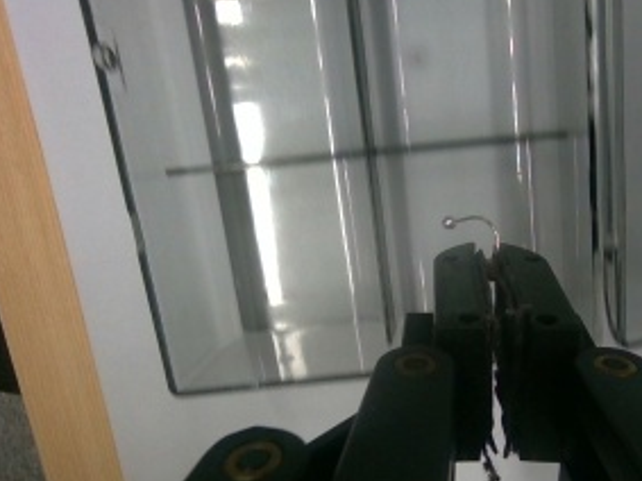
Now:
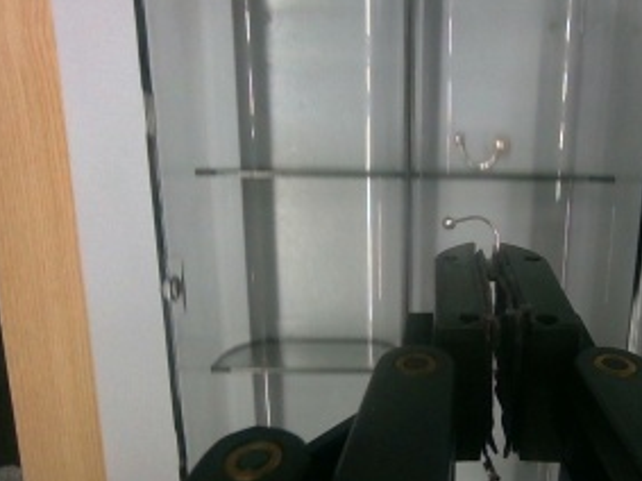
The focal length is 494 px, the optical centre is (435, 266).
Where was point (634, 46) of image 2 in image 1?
out of view
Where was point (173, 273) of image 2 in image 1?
[105, 41]
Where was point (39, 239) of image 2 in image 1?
out of view
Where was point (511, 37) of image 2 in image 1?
out of view
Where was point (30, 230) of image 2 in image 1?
out of view
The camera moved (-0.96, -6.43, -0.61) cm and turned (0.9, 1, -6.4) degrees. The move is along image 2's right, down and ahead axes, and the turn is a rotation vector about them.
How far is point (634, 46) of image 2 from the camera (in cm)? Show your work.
In image 1: out of view, so can't triangulate
Depth by eye: about 15.4 cm
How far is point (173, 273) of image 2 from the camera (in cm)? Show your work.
In image 1: (105, 41)
Lens distortion: small
With the camera's turn undone = (105, 41) rotated by (-0.9, -1, 6.4) degrees = (122, 12)
Shift in y = 12 - 273 = -261 px
Pixels from centre = 12 - 266 = -254 px
Depth = (focal length * move down - pixels from centre * move ahead) / shift = (494 * (-6.43) - (-254) * (-0.61)) / (-261) = (-3176.42 - 154.94) / (-261) = -3331.36 / (-261) = 12.8 cm
